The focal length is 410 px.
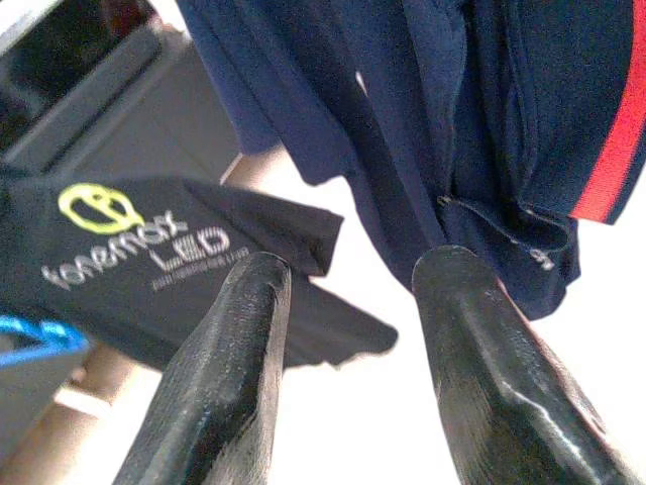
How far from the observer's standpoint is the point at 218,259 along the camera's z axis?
484 millimetres

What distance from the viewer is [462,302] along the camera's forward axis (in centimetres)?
7.2

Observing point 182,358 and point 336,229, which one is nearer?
point 182,358

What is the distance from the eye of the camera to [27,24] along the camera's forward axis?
999 mm

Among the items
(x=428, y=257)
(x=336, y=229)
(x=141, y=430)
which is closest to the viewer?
(x=141, y=430)

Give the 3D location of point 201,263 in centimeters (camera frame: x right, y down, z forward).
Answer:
(-14.8, 2.7, 48.6)

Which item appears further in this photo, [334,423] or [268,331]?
[334,423]

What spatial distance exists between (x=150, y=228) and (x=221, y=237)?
7.6cm

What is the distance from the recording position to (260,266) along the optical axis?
0.084 meters

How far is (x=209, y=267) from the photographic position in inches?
19.37

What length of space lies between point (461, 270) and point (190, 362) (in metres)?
0.053

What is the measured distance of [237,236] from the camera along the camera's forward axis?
466 mm

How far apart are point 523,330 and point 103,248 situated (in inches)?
18.93

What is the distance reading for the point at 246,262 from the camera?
90 millimetres

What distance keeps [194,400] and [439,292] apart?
4.9 centimetres

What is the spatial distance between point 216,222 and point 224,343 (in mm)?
403

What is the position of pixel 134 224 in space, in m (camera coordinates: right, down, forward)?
(-0.206, -0.016, 0.439)

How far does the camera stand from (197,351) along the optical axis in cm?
6.3

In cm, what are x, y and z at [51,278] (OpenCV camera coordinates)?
(-31.8, 4.5, 47.1)

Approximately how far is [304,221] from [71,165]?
0.677 m

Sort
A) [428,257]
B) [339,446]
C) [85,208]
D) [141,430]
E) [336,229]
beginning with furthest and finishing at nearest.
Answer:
[339,446] → [336,229] → [85,208] → [428,257] → [141,430]

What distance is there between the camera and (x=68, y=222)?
42.3cm

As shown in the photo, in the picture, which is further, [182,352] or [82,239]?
[82,239]
